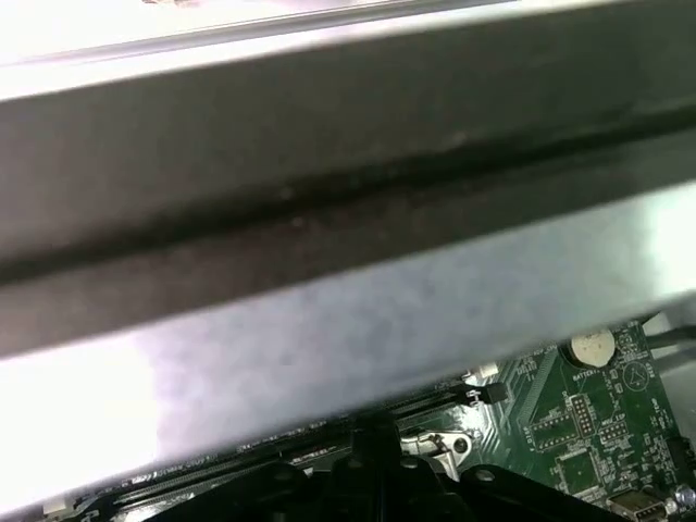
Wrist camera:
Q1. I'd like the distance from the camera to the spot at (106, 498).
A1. 6 in.

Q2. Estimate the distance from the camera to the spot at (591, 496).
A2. 7 in.

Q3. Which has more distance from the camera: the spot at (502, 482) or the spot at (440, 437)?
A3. The spot at (440, 437).

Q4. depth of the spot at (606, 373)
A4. 7 in.

